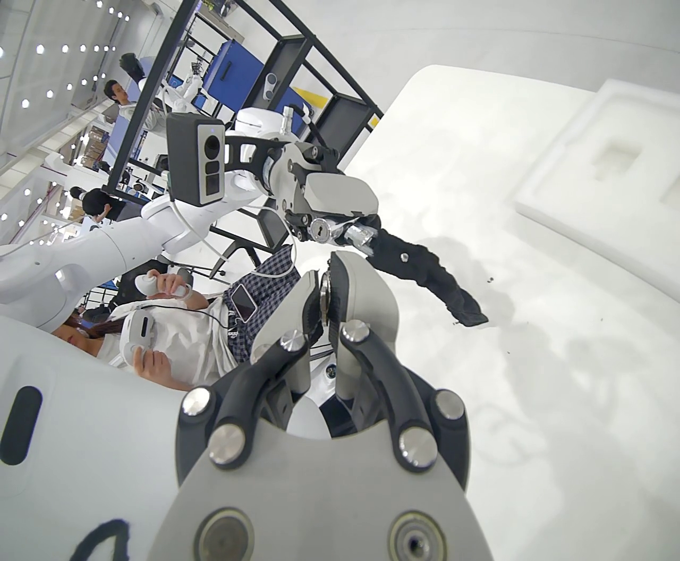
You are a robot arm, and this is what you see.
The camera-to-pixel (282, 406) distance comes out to 0.08 meters.
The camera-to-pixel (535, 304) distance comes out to 0.33 meters.
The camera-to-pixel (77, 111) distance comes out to 4.34 meters.
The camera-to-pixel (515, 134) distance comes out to 0.40 meters.
